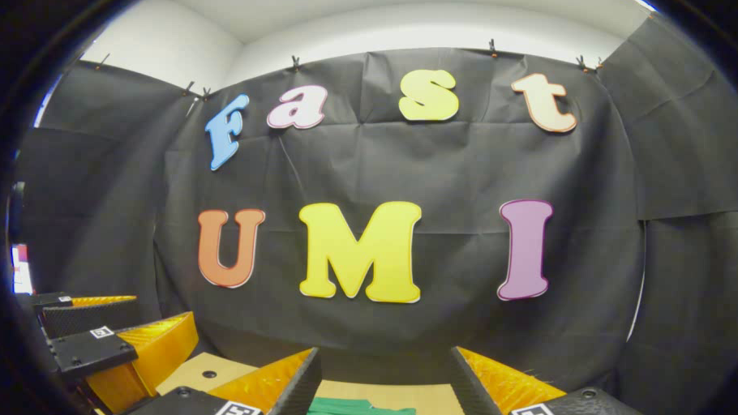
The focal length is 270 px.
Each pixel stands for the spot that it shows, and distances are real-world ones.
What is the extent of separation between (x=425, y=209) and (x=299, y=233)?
0.37 m

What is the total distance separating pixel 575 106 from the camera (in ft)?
2.18

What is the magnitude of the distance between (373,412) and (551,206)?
81.7cm

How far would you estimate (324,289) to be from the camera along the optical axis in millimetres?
688

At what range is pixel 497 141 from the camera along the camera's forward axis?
73.1cm

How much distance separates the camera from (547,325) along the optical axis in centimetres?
55.1

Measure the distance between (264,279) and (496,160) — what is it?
81.8cm

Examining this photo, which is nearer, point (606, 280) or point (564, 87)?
point (606, 280)

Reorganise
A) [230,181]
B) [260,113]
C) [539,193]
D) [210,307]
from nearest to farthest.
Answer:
[539,193], [210,307], [230,181], [260,113]

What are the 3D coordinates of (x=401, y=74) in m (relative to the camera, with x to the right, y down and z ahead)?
(0.109, -0.584, 0.866)

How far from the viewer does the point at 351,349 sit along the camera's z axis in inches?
24.96

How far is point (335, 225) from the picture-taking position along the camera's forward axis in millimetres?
729

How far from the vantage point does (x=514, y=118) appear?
738 millimetres

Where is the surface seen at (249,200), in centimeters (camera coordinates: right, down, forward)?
(-40.7, -3.7, 82.0)

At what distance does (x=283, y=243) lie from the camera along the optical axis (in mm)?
750

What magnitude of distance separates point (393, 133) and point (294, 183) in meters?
0.36

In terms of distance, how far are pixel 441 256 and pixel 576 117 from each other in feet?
2.50

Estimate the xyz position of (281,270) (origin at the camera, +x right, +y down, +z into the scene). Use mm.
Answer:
(-267, 206, 727)

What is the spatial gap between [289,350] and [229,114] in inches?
44.50

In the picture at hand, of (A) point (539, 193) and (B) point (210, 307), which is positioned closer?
(A) point (539, 193)

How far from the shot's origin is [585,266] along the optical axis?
55.2 cm

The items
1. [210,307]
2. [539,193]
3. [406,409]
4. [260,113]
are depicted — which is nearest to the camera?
[406,409]

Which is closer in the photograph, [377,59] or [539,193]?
[539,193]
